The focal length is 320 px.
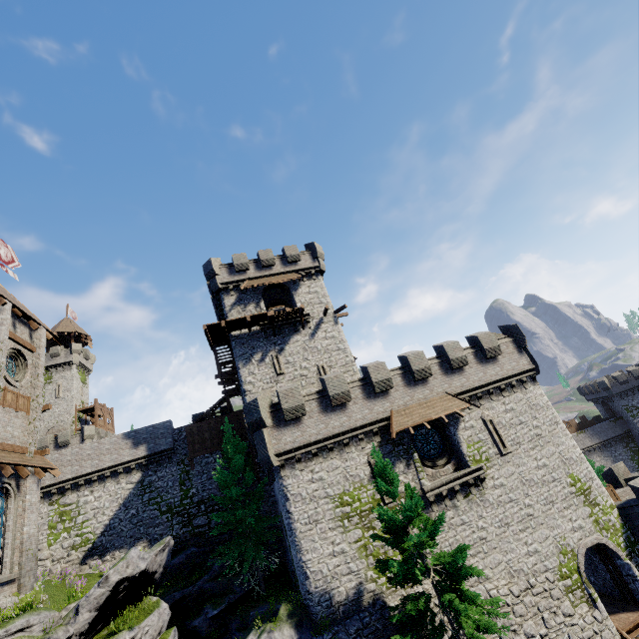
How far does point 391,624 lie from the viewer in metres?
15.3

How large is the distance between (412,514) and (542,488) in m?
11.4

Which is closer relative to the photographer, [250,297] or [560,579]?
[560,579]

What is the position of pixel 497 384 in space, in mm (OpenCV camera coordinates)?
(12490, 4583, 22391)

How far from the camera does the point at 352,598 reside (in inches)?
627

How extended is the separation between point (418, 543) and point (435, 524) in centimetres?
124

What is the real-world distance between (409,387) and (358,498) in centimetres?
747

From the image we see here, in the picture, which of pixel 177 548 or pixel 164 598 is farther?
pixel 177 548

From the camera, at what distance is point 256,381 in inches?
1019

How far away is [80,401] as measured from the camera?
2078 inches

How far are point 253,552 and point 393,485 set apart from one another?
13.4 metres

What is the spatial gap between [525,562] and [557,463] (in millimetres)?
6451

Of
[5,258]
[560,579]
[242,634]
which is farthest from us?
[5,258]

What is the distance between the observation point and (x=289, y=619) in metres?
15.6

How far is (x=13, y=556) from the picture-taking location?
602 inches

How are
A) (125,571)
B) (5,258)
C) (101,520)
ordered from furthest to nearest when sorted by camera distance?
(101,520), (5,258), (125,571)

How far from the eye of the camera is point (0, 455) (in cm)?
1573

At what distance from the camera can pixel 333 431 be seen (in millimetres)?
19234

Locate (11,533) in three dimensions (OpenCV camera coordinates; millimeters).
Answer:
(-15048, 10463, 15609)

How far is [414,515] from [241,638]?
12.6m

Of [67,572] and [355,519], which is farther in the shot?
[67,572]

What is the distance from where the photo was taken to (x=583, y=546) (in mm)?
18453

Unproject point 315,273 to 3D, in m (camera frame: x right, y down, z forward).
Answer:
(-0.45, -4.64, 31.92)
